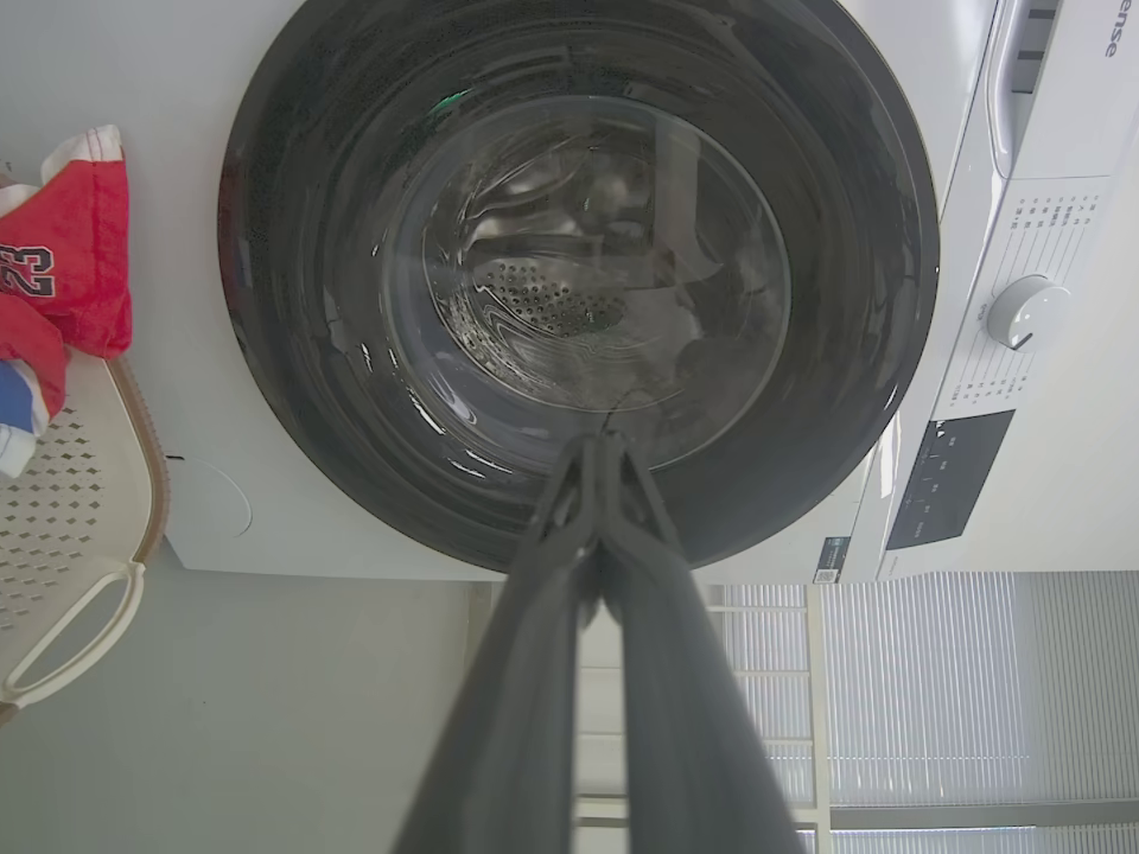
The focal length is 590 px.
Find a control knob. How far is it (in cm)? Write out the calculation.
Position in the image: (1024, 311)
Opposite edges: (1007, 345), (1046, 277)
Size in the image = sqrt((1046 - 1007)^2 + (345 - 277)^2) = 78 px
Real size ≈ 5.7 cm
Depth = focal length * real size / size in the image = 590 * 5.7 / 78 = 43.1 cm
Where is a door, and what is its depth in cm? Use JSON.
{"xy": [581, 273], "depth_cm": 46.8}
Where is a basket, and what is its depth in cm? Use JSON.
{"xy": [49, 535], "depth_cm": 42.7}
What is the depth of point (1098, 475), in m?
0.558
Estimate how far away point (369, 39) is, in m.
0.324
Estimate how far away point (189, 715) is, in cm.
66.7
